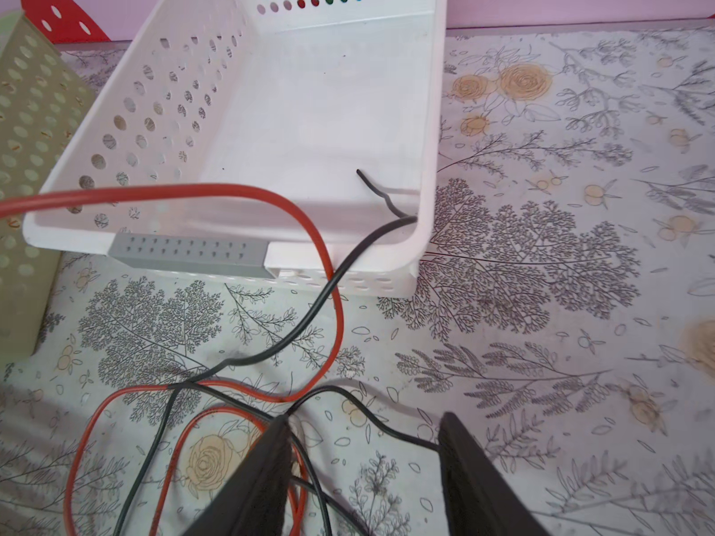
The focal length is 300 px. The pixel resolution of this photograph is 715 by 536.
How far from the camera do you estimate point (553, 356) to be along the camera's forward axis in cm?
16.0

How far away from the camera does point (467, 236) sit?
19.4cm

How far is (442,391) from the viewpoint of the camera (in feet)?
0.544

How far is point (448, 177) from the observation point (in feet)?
0.701

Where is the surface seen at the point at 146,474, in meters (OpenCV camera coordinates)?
(-0.124, 0.114, 0.184)

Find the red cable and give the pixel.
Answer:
(219,188)

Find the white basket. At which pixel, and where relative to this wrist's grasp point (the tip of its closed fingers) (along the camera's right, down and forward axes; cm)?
[434,139], offset (3.1, -9.9, 2.8)

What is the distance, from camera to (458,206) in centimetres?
20.4

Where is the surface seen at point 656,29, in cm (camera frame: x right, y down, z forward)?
(23.5, -17.6, 22.5)

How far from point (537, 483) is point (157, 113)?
12.51 inches

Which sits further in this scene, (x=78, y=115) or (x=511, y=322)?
(x=78, y=115)

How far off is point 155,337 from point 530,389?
24.1cm

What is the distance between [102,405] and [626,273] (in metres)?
0.316

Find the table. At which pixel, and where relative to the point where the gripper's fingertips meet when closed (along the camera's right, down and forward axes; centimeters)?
(591, 325), offset (12.7, -1.9, 6.6)

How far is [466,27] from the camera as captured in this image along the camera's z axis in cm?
29.3

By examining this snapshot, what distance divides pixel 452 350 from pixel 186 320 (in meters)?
0.181

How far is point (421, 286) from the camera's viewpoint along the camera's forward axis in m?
0.189

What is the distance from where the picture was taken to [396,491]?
154mm

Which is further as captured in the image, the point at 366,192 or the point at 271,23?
the point at 271,23

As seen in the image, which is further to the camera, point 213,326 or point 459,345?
point 213,326

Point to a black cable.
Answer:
[382,422]
